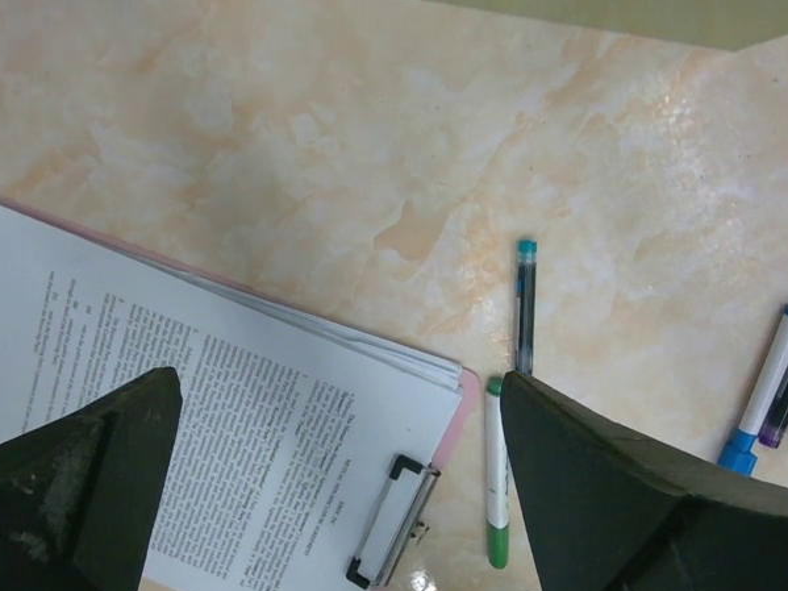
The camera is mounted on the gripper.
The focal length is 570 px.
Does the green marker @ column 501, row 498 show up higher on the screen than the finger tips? No.
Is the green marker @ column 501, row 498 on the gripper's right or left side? Should be right.
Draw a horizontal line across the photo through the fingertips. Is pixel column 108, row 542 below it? Yes.
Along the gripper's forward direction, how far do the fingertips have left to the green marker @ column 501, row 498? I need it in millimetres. Something like 53 mm.
